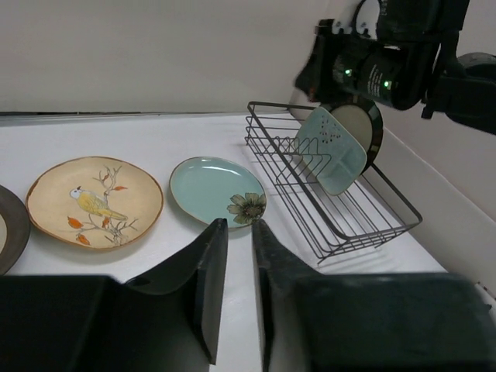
Horizontally, the cream floral plate at (98, 203) is offset from the gripper to the left.
Only counting the approach direction, the cream floral plate at (98, 203) is forward of the fingertip plane by 8.5 in.
